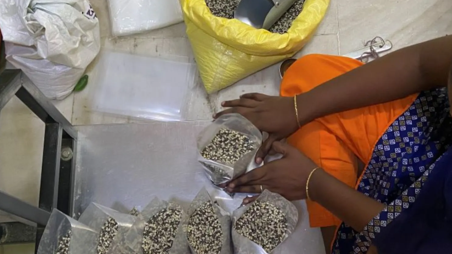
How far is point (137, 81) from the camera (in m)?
1.264
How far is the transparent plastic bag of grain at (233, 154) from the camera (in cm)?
98.4
